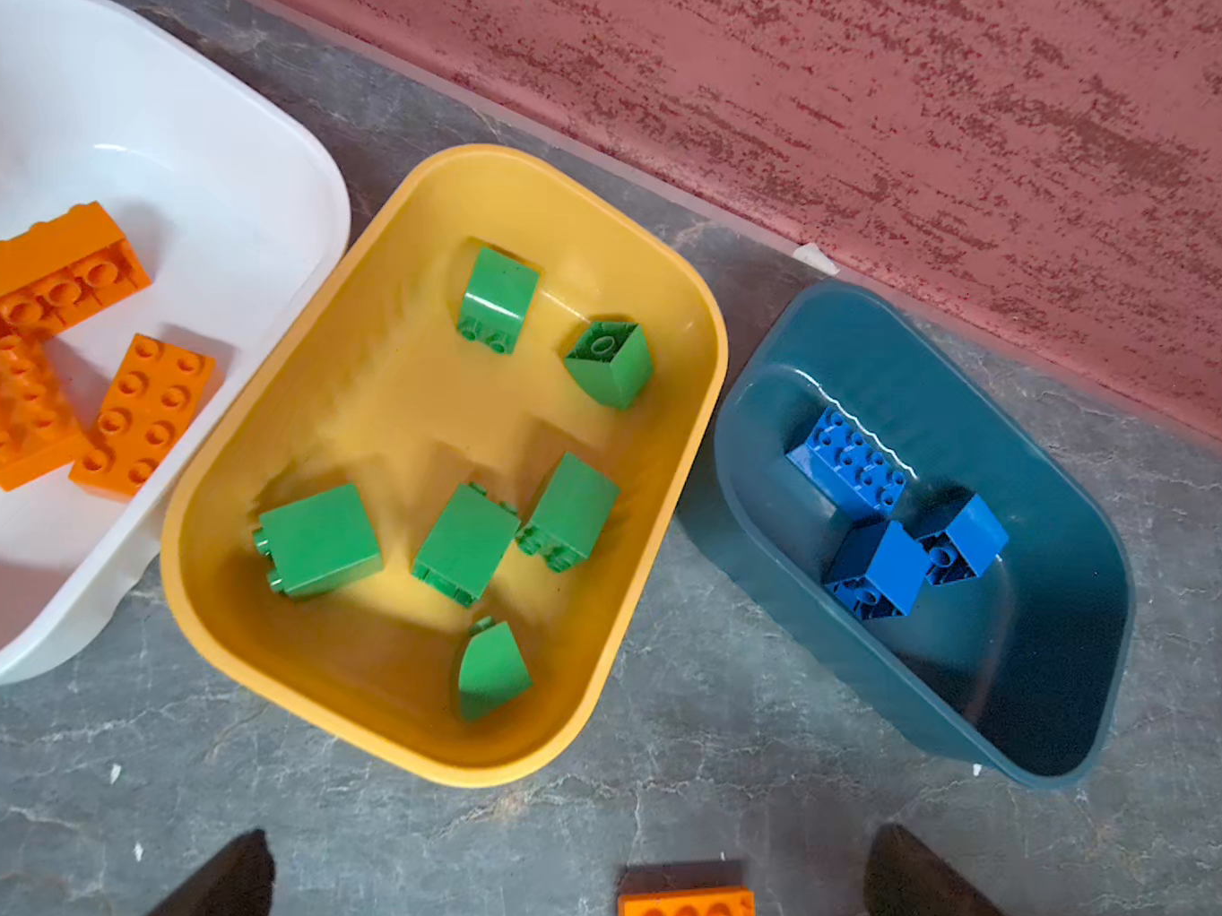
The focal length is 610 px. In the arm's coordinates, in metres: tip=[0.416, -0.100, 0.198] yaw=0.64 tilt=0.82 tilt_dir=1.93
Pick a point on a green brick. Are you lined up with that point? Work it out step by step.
Green brick: pixel (316, 535)
Going straight down, the gripper lands at: (461, 793)
Offset right in the picture ≈ -0.057 m
Offset up in the picture ≈ 0.089 m
Picture right, in the arm's axes = (cos(yaw), sin(yaw)) = (cos(0.64), sin(0.64)) = (0.802, 0.597)
Picture up, in the arm's axes = (-sin(yaw), cos(yaw)) = (-0.597, 0.802)
Move = offset right × picture right + offset up × picture up = -0.057 × (0.802, 0.597) + 0.089 × (-0.597, 0.802) = (-0.099, 0.037) m
Target = tip + move = (0.416, -0.100) + (-0.099, 0.037) = (0.317, -0.063) m
Length of the move = √((-0.099)² + 0.037²) = 0.106 m
Lined up (within 0.02 m)? 0.106 ≥ 0.02, so no
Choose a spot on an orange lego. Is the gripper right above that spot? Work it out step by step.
Orange lego: pixel (65, 270)
Going straight down, the gripper lands at: (461, 793)
Offset right in the picture ≈ -0.163 m
Offset up in the picture ≈ 0.185 m
Picture right, in the arm's axes = (cos(yaw), sin(yaw)) = (cos(0.64), sin(0.64)) = (0.802, 0.597)
Picture up, in the arm's axes = (-sin(yaw), cos(yaw)) = (-0.597, 0.802)
Move = offset right × picture right + offset up × picture up = -0.163 × (0.802, 0.597) + 0.185 × (-0.597, 0.802) = (-0.241, 0.051) m
Target = tip + move = (0.416, -0.100) + (-0.241, 0.051) = (0.175, -0.049) m
Length of the move = √((-0.241)² + 0.051²) = 0.246 m
Lined up (within 0.02 m)? 0.246 ≥ 0.02, so no
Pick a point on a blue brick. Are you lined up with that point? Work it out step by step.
Blue brick: pixel (877, 576)
Going straight down, the gripper lands at: (461, 793)
Offset right in the picture ≈ 0.217 m
Offset up in the picture ≈ 0.088 m
Picture right, in the arm's axes = (cos(yaw), sin(yaw)) = (cos(0.64), sin(0.64)) = (0.802, 0.597)
Picture up, in the arm's axes = (-sin(yaw), cos(yaw)) = (-0.597, 0.802)
Move = offset right × picture right + offset up × picture up = 0.217 × (0.802, 0.597) + 0.088 × (-0.597, 0.802) = (0.121, 0.200) m
Target = tip + move = (0.416, -0.100) + (0.121, 0.200) = (0.537, 0.100) m
Length of the move = √(0.121² + 0.200²) = 0.234 m
Lined up (within 0.02 m)? 0.234 ≥ 0.02, so no
